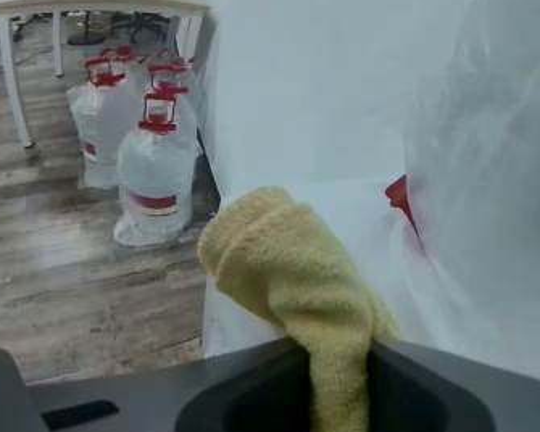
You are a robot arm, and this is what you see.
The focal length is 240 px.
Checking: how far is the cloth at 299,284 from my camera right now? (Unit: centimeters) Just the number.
9.1
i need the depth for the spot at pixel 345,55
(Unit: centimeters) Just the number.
37.0
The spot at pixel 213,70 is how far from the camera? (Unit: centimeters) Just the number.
106.9
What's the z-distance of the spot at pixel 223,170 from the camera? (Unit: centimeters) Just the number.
103.6
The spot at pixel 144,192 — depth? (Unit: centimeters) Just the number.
82.4
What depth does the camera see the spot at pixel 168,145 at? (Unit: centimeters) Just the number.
76.2
